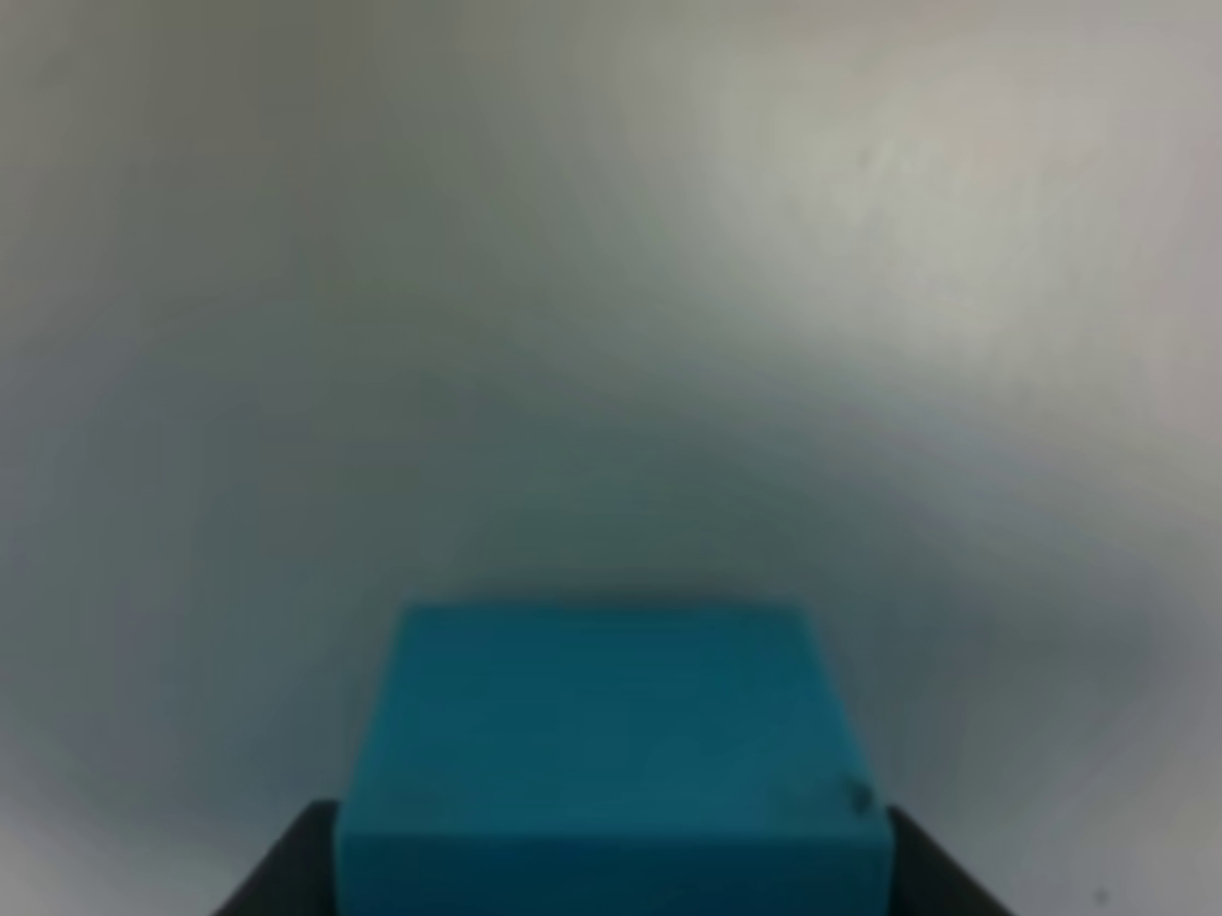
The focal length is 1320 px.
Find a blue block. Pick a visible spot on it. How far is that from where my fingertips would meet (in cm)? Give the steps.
Where the fingertips would meet: at (607, 856), depth ~ 12.4 cm
Blue block: at (615, 829), depth ~ 9.4 cm
Ahead = object depth - fingertip depth = 9.4 - 12.4 = -3.0 cm
Right of the fingertips ~ 0.0 cm
Down from the fingertips ~ -0.9 cm
Total distance = sqrt(ahead**2 + right**2 + down**2) = sqrt((-3.0)**2 + 0.0**2 + (-0.9)**2) = 3.1 cm
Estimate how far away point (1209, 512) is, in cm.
13.1
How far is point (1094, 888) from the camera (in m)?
0.15
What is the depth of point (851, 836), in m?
0.10
